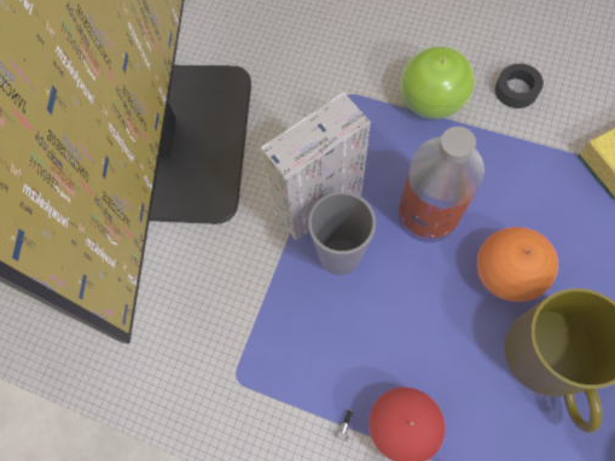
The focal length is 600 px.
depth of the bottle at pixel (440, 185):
57 cm
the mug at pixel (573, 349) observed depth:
65 cm
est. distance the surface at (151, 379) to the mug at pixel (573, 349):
45 cm
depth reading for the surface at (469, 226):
70 cm
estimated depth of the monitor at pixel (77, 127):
45 cm
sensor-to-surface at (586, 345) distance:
65 cm
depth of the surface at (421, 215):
63 cm
